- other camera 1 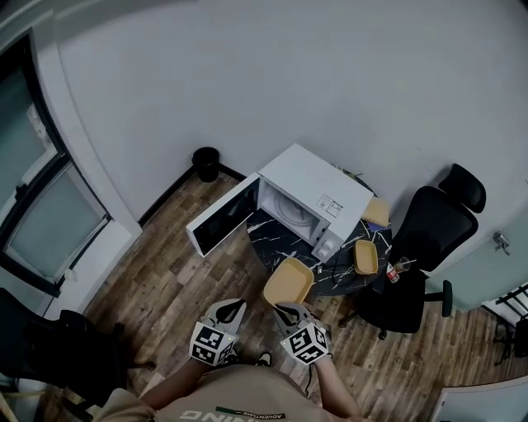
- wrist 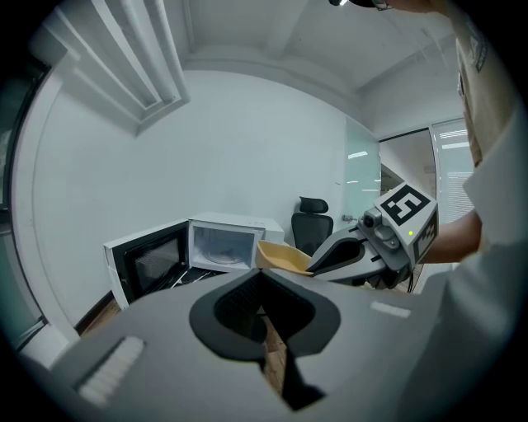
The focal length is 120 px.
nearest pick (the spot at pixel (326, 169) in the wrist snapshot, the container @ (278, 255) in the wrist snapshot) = the container @ (278, 255) in the wrist snapshot
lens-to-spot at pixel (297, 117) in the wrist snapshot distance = 1.20 meters
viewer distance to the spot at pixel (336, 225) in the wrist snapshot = 1.41 meters
